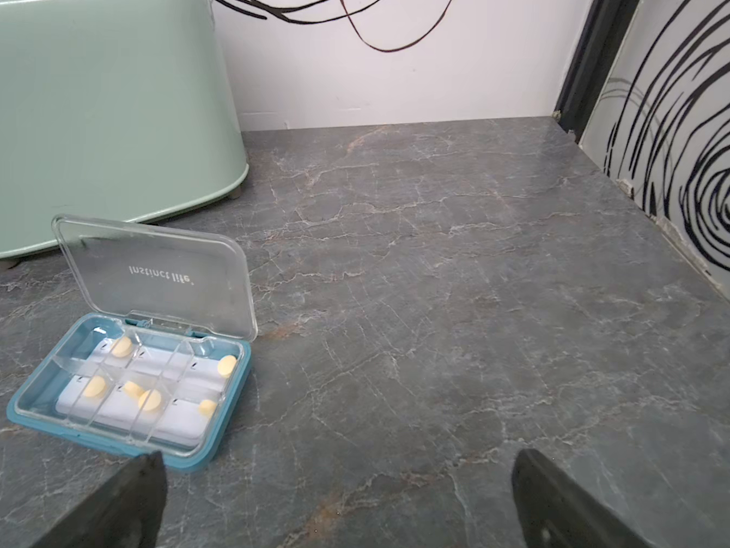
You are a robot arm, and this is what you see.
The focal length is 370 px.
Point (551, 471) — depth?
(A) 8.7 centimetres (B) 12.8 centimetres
A

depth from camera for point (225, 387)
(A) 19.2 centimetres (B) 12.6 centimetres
A

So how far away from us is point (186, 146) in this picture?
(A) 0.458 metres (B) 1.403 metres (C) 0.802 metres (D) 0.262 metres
D

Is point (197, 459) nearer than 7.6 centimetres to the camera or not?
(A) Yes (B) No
B

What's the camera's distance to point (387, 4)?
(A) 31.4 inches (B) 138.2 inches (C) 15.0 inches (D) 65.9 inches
C

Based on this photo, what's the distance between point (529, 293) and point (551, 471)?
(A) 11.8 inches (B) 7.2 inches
B

